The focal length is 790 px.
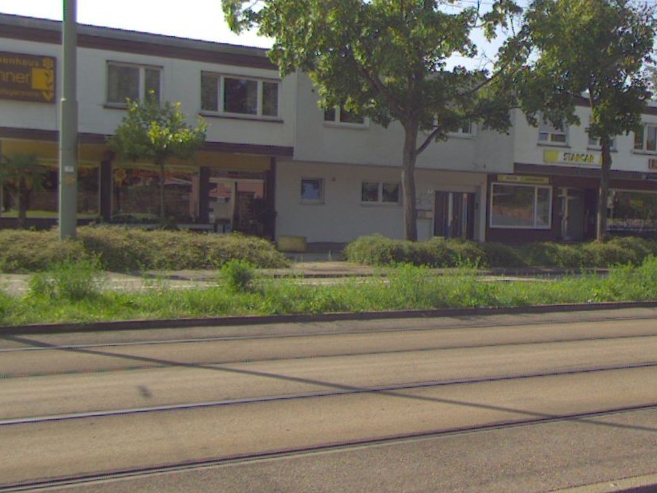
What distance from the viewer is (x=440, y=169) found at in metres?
34.4

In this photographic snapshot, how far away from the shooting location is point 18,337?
9.38m

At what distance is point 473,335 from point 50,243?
41.4ft

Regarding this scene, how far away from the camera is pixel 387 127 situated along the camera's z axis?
31.0 metres

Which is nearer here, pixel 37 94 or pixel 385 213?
pixel 37 94

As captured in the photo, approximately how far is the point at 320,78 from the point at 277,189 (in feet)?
21.7

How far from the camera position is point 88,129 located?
26.6m

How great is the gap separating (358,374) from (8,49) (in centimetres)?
2179

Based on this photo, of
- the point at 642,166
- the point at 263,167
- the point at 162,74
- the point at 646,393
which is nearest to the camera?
the point at 646,393

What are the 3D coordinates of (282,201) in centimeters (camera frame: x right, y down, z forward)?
(-175, -170, 3147)

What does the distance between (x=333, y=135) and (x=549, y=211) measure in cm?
1282

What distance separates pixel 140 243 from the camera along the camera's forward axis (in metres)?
20.3

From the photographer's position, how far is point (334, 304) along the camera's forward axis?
11484 millimetres

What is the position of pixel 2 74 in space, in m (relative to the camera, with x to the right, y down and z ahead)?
(-9.96, -5.09, 25.31)

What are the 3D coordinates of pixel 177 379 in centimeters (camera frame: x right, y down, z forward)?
(-136, 116, 737)

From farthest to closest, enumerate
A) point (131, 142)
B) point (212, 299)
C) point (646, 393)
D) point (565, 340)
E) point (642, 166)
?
point (642, 166)
point (131, 142)
point (212, 299)
point (565, 340)
point (646, 393)

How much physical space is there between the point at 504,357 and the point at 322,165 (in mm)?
23954

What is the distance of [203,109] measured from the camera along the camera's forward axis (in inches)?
1112

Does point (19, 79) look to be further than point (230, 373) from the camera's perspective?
Yes

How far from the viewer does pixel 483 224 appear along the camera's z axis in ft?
117

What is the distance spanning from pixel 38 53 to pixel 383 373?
21536 mm

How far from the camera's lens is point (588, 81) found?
25.1 meters

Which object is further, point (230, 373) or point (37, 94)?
point (37, 94)
